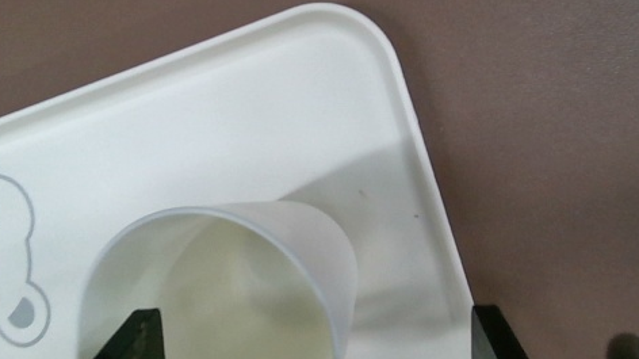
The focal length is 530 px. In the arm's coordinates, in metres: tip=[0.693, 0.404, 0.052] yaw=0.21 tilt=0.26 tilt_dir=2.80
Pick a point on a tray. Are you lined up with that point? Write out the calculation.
Tray: at (253, 109)
Spot straight below the gripper: (335, 290)
Offset right in the picture ≈ -0.042 m
Offset up in the picture ≈ 0.067 m
Picture right, in the arm's axes = (cos(yaw), sin(yaw)) = (cos(0.21), sin(0.21)) = (0.978, 0.208)
Picture up, in the arm's axes = (-sin(yaw), cos(yaw)) = (-0.208, 0.978)
Move = offset right · picture right + offset up · picture up = -0.042 · (0.978, 0.208) + 0.067 · (-0.208, 0.978) = (-0.055, 0.057) m
Goal = tip + move = (0.693, 0.404) + (-0.055, 0.057) = (0.638, 0.461) m
Distance to move = √((-0.055)² + 0.057²) = 0.079 m
Lined up (within 0.02 m)? 0.079 ≥ 0.02, so no
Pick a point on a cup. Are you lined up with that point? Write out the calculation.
Cup: at (226, 325)
Spot straight below the gripper: (335, 290)
Offset right in the picture ≈ -0.047 m
Offset up in the picture ≈ -0.019 m
Picture right, in the arm's axes = (cos(yaw), sin(yaw)) = (cos(0.21), sin(0.21)) = (0.978, 0.208)
Picture up, in the arm's axes = (-sin(yaw), cos(yaw)) = (-0.208, 0.978)
Move = offset right · picture right + offset up · picture up = -0.047 · (0.978, 0.208) + (-0.019) · (-0.208, 0.978) = (-0.042, -0.028) m
Goal = tip + move = (0.693, 0.404) + (-0.042, -0.028) = (0.651, 0.376) m
Distance to move = √((-0.042)² + (-0.028)²) = 0.050 m
Lined up (within 0.02 m)? 0.050 ≥ 0.02, so no
